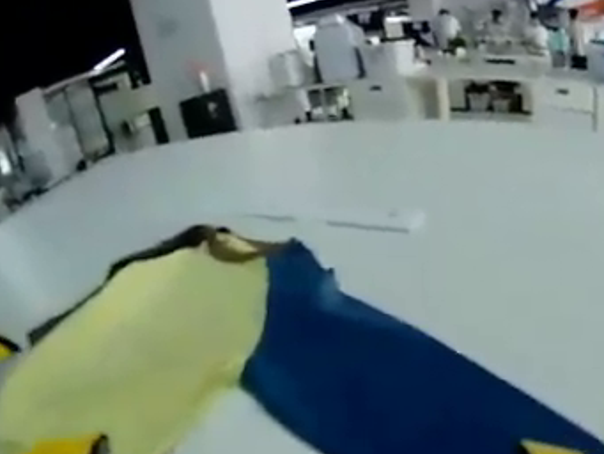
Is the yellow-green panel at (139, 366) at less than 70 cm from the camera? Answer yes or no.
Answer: Yes
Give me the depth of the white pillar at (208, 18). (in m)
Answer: Roughly 2.547 m
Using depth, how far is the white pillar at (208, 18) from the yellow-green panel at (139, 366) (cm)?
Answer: Roughly 292.5 cm
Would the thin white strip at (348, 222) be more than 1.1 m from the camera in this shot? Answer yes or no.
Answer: No
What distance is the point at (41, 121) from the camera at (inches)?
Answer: Roughly 180.0 in
